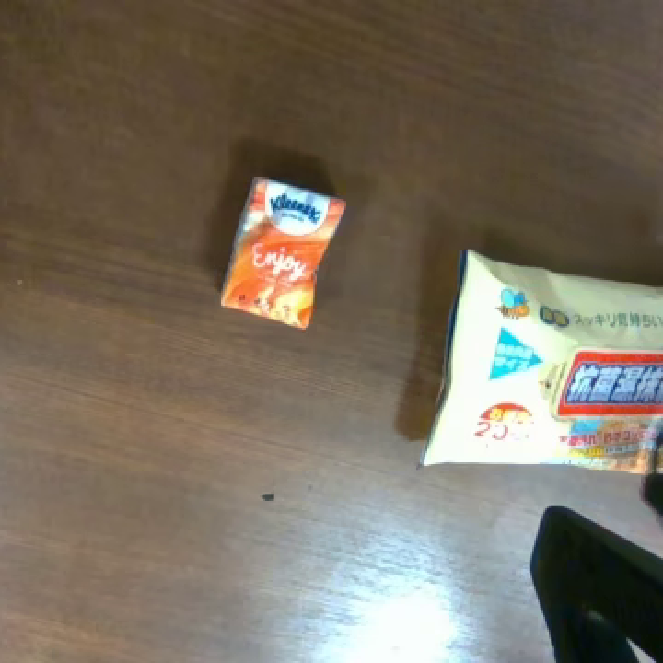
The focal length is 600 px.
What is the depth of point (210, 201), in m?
0.349
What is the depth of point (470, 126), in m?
0.352
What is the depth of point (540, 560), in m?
0.095
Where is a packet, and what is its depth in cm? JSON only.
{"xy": [581, 352], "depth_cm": 34.6}
